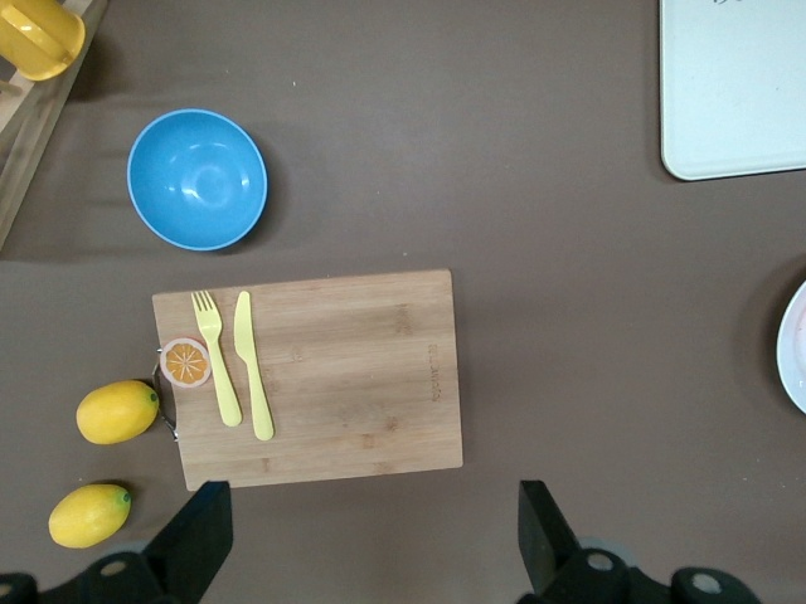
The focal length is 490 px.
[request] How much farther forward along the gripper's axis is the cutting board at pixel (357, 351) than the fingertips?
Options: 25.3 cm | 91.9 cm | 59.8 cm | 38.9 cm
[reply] 38.9 cm
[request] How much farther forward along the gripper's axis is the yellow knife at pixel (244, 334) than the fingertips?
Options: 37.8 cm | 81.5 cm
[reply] 37.8 cm
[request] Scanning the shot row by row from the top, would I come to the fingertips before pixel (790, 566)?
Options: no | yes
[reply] yes
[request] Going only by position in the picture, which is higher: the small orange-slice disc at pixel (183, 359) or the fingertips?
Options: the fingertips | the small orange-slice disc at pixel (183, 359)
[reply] the small orange-slice disc at pixel (183, 359)
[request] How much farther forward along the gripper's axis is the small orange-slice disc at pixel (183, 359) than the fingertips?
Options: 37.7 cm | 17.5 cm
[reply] 37.7 cm
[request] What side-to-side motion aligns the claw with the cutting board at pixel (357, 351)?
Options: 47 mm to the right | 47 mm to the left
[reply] 47 mm to the left
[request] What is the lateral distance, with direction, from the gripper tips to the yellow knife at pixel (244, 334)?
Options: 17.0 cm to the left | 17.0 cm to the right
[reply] 17.0 cm to the left
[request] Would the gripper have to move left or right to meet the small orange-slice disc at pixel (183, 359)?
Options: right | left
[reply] left
